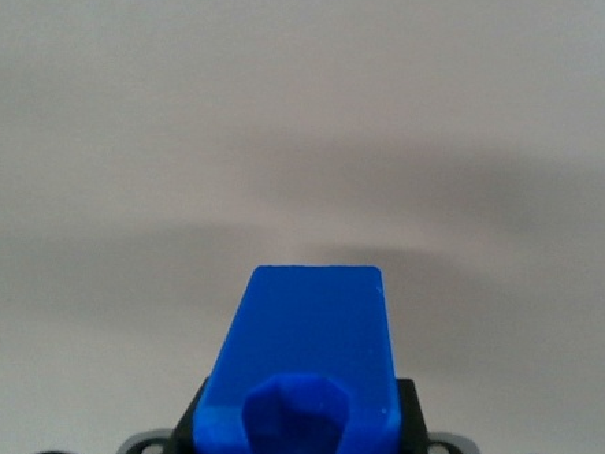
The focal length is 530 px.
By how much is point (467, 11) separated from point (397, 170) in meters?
0.077

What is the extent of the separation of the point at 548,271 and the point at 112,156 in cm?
22.4

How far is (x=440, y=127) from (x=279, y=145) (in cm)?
7.5

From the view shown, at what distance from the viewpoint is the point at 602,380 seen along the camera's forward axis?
0.290 meters

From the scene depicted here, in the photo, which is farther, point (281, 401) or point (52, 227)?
point (52, 227)

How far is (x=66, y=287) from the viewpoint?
281 millimetres

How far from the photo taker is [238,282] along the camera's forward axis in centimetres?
27.6

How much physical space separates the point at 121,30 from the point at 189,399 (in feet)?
0.645

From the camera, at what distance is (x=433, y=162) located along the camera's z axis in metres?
0.247

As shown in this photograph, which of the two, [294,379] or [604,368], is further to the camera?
[604,368]

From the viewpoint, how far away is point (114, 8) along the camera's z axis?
0.229 meters

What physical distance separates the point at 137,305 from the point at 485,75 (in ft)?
0.680

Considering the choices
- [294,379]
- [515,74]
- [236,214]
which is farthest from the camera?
[236,214]

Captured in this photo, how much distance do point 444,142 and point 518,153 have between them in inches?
1.44

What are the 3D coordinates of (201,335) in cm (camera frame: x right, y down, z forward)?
(-5.3, 5.8, 28.9)

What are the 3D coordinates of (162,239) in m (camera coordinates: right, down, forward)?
(-0.069, 0.006, 0.269)

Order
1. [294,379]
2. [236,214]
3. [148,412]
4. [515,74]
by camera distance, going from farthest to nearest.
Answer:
[148,412] → [236,214] → [515,74] → [294,379]

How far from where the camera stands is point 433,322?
11.02 inches

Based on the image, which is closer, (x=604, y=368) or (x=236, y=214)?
(x=236, y=214)

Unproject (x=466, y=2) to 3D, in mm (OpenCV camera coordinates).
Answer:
(71, -98, 220)

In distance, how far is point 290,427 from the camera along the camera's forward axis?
12.8 centimetres

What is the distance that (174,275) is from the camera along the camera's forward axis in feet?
0.905

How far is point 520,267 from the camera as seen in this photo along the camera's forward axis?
26.6 centimetres
